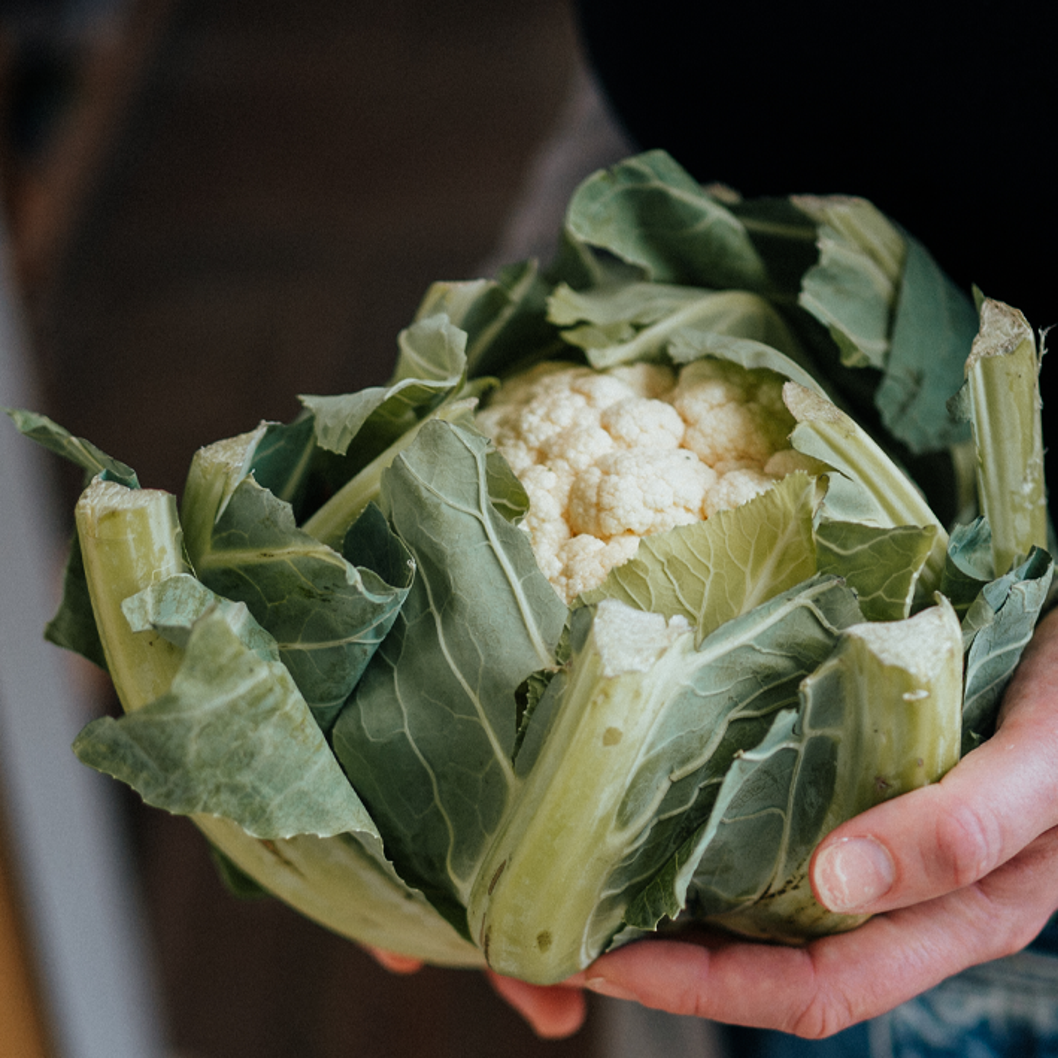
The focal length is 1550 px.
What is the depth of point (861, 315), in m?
0.39
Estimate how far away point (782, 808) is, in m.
0.33
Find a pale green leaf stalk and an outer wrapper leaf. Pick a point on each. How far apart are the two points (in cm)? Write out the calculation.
Pale green leaf stalk: pixel (152, 667), depth ≈ 33.1 cm
Outer wrapper leaf: pixel (446, 669), depth ≈ 33.6 cm
Gap across the image ≈ 6.2 cm
Depth gap = 33.6 - 33.1 = 0.5 cm
Total distance = √(gap across the image² + depth gap²) = √(6.2² + 0.5²) = 6.2 cm
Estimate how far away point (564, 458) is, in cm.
37.6
